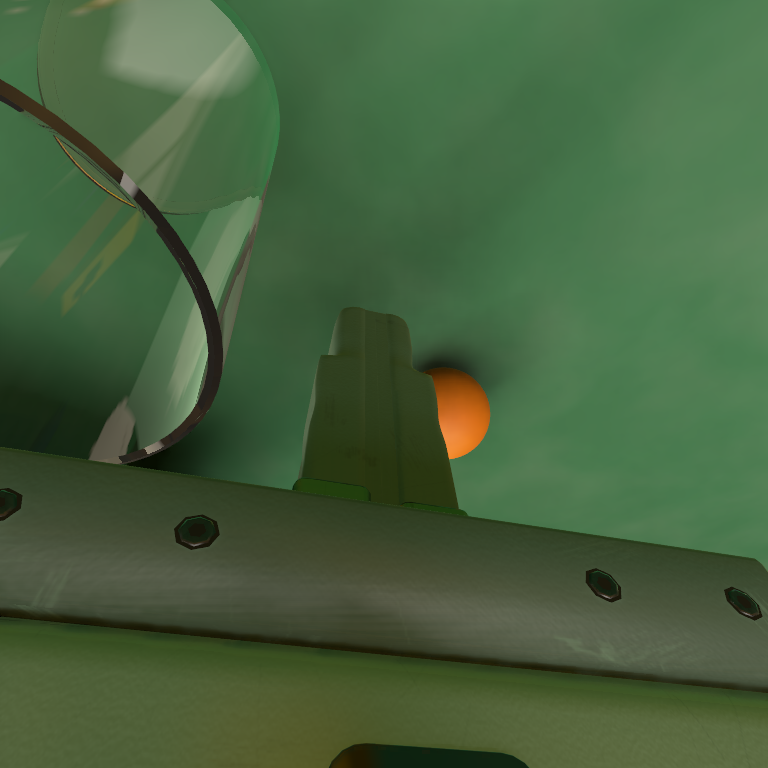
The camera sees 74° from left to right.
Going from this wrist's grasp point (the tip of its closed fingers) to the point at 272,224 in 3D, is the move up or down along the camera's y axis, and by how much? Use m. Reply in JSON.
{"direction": "up", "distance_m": 0.035}

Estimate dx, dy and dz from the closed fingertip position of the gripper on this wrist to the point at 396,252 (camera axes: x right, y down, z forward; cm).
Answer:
(0.9, -2.8, 0.9)

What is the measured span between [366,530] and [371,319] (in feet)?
0.282

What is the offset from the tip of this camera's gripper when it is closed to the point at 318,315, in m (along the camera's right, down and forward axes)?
(-0.018, -0.011, 0.025)

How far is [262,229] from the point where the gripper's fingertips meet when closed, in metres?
0.046

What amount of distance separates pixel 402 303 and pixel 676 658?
0.435 feet

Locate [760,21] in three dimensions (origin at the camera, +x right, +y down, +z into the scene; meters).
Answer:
(0.088, -0.085, 0.120)

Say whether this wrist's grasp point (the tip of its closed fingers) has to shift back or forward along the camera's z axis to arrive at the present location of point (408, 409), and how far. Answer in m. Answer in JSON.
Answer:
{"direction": "back", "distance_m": 0.043}

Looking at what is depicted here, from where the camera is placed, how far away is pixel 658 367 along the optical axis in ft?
0.645

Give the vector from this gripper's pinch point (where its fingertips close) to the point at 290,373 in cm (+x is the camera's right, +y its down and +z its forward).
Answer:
(-3.1, 0.9, 4.4)

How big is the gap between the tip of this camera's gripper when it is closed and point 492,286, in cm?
4.9

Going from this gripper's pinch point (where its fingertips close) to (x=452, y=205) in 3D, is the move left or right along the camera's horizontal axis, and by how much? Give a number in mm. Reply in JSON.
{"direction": "right", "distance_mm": 25}

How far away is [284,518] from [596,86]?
0.429ft

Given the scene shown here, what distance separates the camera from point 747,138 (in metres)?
0.138

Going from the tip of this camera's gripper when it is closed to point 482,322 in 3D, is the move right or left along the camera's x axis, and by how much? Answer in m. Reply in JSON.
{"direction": "right", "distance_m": 0.040}

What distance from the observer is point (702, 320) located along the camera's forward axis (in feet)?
0.593

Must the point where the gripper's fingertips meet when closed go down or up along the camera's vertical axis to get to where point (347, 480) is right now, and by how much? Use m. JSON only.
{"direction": "down", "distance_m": 0.029}

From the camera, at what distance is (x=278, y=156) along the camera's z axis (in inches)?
5.50

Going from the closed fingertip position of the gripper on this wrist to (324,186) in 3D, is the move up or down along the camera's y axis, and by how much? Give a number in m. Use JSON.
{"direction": "up", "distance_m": 0.043}

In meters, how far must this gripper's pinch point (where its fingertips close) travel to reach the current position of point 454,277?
0.039
